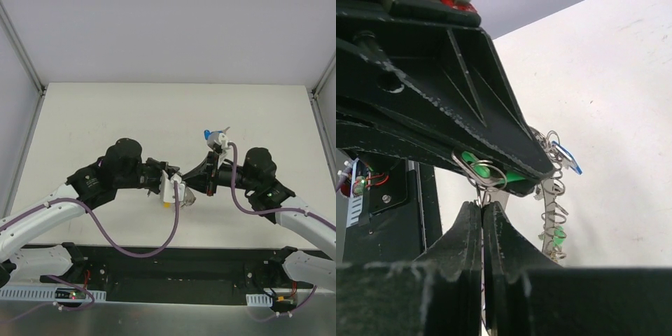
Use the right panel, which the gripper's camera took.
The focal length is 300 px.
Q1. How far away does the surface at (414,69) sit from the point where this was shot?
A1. About 12.5 centimetres.

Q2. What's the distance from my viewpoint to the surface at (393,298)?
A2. About 3.0 centimetres.

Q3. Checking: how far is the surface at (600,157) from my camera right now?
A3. About 42.1 centimetres.

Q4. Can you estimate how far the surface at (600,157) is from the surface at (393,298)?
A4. About 41.8 centimetres.

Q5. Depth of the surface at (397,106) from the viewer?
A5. About 10.9 centimetres.

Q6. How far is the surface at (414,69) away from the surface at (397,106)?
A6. About 2.5 centimetres.

